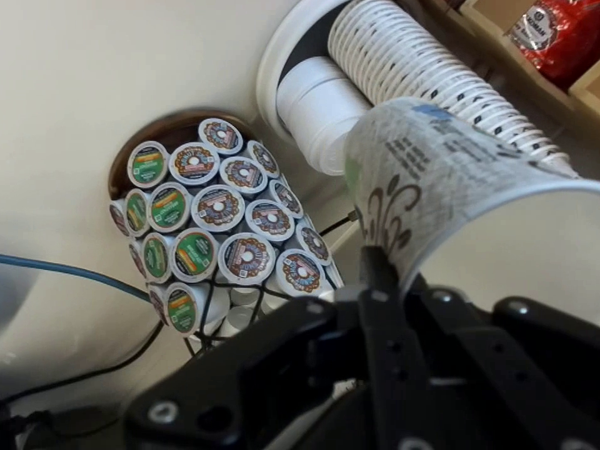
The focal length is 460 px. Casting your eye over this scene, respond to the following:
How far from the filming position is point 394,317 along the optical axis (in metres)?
0.11

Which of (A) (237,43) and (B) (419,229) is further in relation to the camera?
(A) (237,43)

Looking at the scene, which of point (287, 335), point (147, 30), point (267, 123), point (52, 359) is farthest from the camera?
point (52, 359)

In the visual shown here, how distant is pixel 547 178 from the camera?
0.425 feet

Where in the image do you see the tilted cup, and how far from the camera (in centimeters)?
(477, 169), 14.1 centimeters

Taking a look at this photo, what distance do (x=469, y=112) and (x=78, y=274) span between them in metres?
0.42

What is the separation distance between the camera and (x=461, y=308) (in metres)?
0.12

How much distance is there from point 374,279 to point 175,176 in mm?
351

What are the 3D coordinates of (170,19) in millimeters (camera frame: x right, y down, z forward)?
(-120, -193, 429)

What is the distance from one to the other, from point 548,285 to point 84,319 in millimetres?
689

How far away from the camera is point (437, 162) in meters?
0.15

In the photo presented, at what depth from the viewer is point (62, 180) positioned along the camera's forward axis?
500mm

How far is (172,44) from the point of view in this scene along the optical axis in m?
0.45

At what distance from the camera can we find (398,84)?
1.452 ft

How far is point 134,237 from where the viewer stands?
18.64 inches

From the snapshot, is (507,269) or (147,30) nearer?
(507,269)

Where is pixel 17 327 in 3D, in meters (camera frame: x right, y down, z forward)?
(-0.395, 0.144, 0.640)

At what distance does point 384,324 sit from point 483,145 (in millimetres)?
81
